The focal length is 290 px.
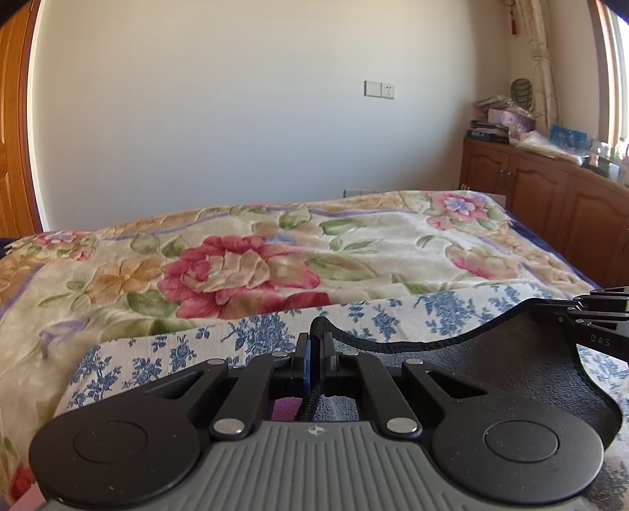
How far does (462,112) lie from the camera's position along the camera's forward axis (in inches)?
55.77

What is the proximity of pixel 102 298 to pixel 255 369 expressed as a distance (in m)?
0.444

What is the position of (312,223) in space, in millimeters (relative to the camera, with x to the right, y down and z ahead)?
(-11, -109, 643)

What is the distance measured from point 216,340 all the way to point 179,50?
4.654ft

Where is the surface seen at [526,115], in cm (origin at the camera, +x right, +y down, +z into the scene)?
(117.2, -87.8, 114.1)

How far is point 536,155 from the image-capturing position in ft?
3.308

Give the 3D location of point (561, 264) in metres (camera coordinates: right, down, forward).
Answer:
(0.571, -0.018, 0.507)

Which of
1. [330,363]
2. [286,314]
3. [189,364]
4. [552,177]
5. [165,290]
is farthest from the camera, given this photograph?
[552,177]

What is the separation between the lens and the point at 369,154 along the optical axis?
1.459 m

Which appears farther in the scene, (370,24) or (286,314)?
(370,24)

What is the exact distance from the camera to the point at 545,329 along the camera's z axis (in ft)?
0.672

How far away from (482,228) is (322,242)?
1.417 ft

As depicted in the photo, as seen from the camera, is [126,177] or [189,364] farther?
[126,177]

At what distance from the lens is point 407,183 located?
158.8 centimetres

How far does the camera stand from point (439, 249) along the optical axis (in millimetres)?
553

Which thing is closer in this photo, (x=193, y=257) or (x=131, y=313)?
(x=131, y=313)

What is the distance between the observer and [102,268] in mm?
458

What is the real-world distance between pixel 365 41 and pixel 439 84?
1.638ft

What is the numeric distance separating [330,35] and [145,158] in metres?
1.107

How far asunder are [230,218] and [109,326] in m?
0.394

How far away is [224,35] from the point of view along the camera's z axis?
0.993 meters

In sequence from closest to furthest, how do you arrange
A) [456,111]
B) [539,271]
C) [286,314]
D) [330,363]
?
1. [330,363]
2. [286,314]
3. [539,271]
4. [456,111]

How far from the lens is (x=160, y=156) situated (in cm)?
120.9
